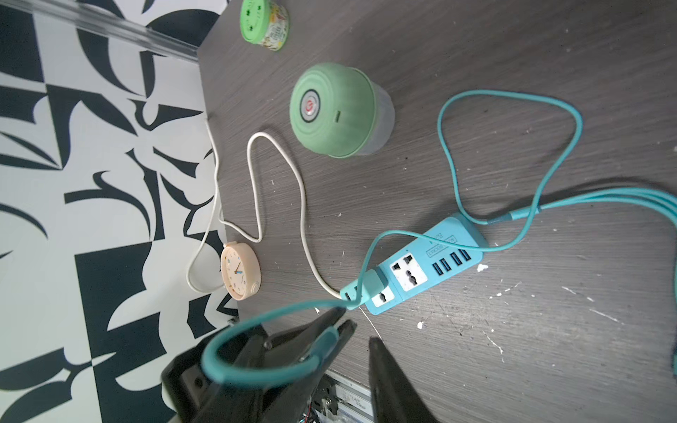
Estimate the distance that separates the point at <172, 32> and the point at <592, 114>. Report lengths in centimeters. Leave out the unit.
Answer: 79.4
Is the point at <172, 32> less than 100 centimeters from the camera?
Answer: yes
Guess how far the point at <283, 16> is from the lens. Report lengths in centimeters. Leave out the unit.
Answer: 37.6
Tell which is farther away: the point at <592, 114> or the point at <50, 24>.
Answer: point at <50, 24>
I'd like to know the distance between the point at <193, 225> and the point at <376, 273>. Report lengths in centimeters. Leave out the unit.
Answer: 56.9
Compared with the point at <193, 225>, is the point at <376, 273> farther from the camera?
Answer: no
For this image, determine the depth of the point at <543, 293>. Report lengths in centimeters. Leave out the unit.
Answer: 22.0
